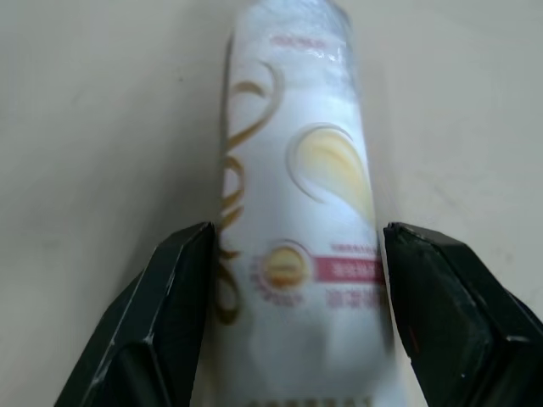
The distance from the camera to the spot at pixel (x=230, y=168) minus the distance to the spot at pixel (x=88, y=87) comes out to -2.5 centimetres.
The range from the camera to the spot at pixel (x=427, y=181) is 12.4 centimetres.
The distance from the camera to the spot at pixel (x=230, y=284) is 8.4 centimetres.
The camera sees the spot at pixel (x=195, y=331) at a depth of 8.2 centimetres.
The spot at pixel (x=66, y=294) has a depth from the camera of 9.0 centimetres.
